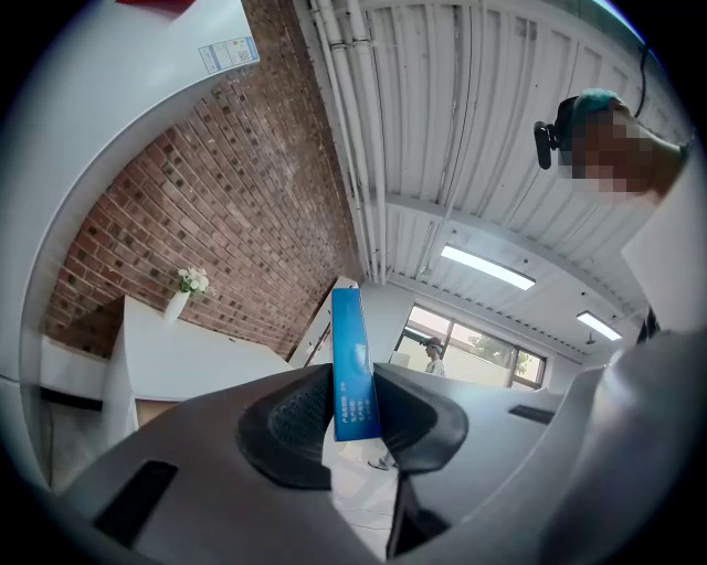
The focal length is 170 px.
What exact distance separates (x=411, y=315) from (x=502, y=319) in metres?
1.832

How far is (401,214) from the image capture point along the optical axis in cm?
204.8

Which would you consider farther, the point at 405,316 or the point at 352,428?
the point at 405,316

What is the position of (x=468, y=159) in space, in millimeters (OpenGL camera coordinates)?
(1075, 1127, -1105)

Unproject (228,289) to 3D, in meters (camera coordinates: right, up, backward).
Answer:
(-0.787, -0.038, -0.940)

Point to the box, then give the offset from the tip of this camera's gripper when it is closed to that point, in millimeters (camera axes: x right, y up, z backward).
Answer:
[355,364], offset (-5, 3, 13)

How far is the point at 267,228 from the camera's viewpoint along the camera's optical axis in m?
1.056

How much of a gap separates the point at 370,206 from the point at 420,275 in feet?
5.924

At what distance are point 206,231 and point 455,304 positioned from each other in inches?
140.78

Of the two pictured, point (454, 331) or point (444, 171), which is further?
point (454, 331)

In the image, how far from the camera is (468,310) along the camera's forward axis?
2.751m

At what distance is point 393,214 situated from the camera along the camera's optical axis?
82.80 inches

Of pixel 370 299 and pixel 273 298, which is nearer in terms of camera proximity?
pixel 273 298

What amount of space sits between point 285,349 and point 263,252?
1200 mm

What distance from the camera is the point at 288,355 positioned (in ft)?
6.180

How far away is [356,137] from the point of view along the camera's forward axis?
42.43 inches

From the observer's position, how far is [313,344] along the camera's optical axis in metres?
1.574

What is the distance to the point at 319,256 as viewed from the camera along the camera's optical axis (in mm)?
1734
